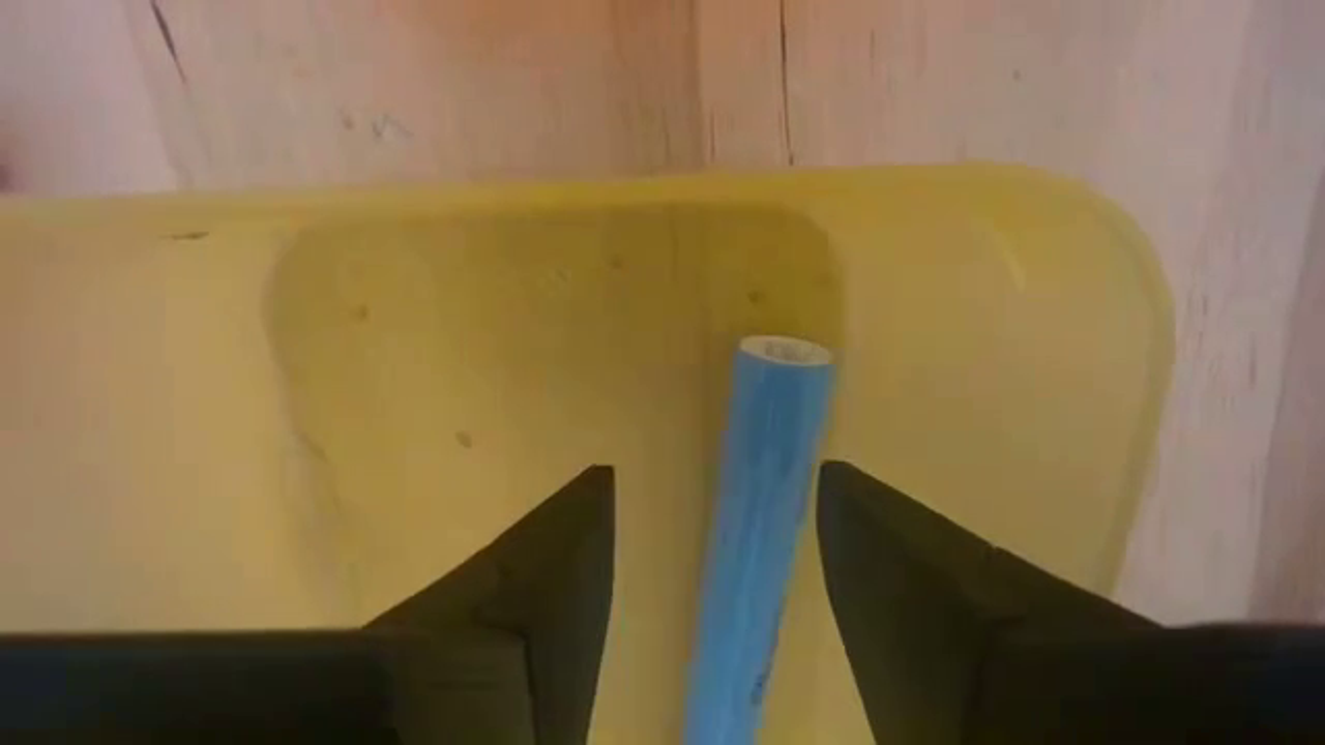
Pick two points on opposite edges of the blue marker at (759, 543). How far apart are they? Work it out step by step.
Real size ≈ 1.6 cm
Edges: (711, 536), (795, 549)
Size in pixels = √((795 − 711)² + (549 − 536)²) = 85 px
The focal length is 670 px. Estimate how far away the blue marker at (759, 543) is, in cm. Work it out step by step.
Distance from the camera = focal length × real size / size in pixels = 670 × 1.6 / 85 = 12.6 cm
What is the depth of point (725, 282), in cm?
12.7
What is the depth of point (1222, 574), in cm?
15.4
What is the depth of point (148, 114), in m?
0.115
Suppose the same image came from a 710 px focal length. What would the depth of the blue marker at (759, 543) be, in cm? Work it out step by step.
Distance from the camera = focal length × real size / size in pixels = 710 × 1.6 / 85 = 13.4 cm
